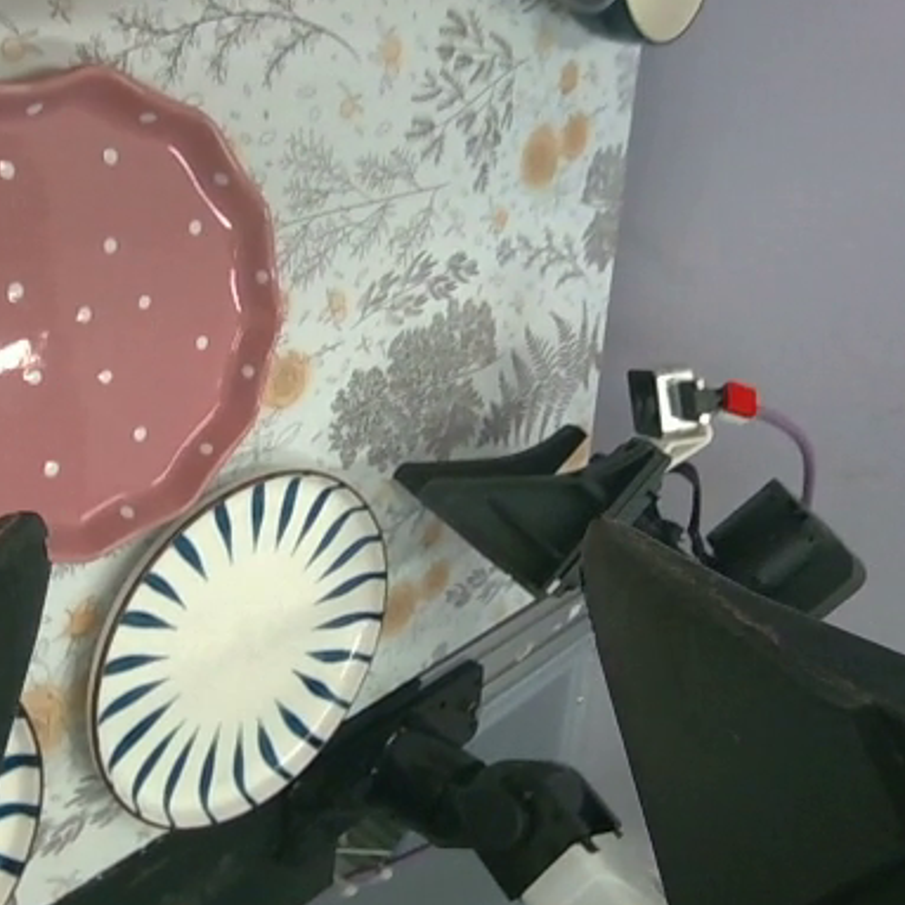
Question: The striped plate at pixel 5,842 on the left side of the tool?
[A] Yes
[B] No
Answer: A

Question: How far is the pink plate at pixel 60,315 displaced sideways from the gripper fingers?
[A] 10 centimetres left
[B] 10 centimetres right
Answer: A

Question: How far must you still advance to be level with the striped plate at pixel 5,842?
[A] 6 centimetres
[B] 4 centimetres
Answer: B

Question: Distance from the jaw tips to the pink plate at pixel 60,315 along the approach axis?
[A] 4 centimetres
[B] 9 centimetres
[C] 19 centimetres
Answer: C

